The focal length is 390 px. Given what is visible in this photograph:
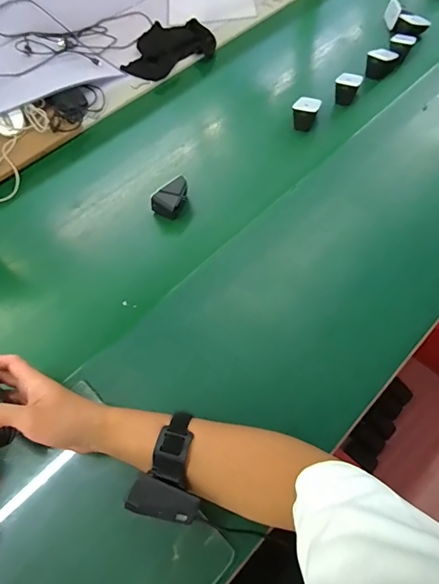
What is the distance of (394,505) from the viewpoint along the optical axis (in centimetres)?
30.1

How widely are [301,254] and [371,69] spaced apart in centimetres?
42.9

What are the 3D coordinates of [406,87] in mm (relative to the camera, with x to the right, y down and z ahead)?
(372, -407, 774)

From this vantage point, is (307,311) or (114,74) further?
(114,74)

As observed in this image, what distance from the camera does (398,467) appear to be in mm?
833

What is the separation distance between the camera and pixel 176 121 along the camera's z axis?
79.2 centimetres

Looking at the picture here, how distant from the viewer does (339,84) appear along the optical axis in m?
0.743

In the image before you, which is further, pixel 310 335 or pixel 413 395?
pixel 413 395

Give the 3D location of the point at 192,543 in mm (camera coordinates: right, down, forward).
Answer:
(-29, 277, 427)

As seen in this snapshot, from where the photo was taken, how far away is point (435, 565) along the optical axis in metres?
0.217

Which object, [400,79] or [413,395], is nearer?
[400,79]

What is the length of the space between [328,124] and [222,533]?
2.296ft

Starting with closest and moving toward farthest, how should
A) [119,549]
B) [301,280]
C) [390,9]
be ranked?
[119,549]
[301,280]
[390,9]

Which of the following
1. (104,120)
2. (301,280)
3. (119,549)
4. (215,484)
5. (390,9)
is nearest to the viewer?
(215,484)

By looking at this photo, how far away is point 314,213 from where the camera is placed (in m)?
0.677

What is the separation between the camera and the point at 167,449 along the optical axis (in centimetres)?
39.8

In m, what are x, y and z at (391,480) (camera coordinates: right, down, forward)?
(0.361, 0.398, 0.819)

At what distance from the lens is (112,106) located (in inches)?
31.19

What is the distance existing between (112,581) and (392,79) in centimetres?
95.9

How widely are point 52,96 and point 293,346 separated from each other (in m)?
0.665

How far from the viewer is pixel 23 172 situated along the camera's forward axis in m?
0.710

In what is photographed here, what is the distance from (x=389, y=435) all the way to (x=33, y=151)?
947 mm

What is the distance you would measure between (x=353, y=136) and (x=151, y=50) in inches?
18.69
